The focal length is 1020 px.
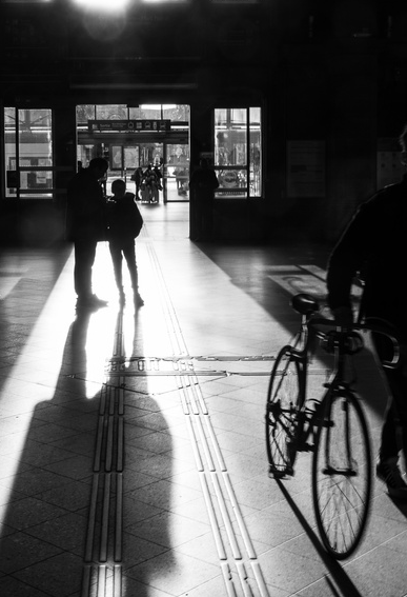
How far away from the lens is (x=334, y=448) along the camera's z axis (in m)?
4.76

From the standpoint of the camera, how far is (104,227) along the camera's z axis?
12.4 m

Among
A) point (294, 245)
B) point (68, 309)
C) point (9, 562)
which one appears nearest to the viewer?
point (9, 562)

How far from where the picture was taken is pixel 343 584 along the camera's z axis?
4.37m

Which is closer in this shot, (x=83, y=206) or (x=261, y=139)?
(x=83, y=206)

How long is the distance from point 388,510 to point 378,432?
1.49 meters

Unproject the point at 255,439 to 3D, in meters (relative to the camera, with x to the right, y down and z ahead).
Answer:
(0.32, 0.88, 6.51)

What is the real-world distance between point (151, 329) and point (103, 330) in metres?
0.50

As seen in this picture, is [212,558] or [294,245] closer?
[212,558]

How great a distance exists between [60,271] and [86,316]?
503 cm

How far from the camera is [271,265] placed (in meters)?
17.1

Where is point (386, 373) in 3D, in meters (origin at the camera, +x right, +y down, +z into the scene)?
(0.84, 0.34, 4.82)

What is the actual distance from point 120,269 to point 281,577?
8.74 meters

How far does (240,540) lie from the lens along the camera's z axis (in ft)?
15.9

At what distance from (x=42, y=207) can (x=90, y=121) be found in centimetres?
222

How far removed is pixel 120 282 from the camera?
500 inches

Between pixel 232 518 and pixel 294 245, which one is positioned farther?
pixel 294 245

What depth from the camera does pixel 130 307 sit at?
480 inches

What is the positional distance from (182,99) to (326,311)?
1172 cm

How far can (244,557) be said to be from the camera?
4637mm

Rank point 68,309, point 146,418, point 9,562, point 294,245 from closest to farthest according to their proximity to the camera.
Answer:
1. point 9,562
2. point 146,418
3. point 68,309
4. point 294,245

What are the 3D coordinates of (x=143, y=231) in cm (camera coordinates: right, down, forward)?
(-145, -163, 2464)

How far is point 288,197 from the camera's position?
21802 millimetres
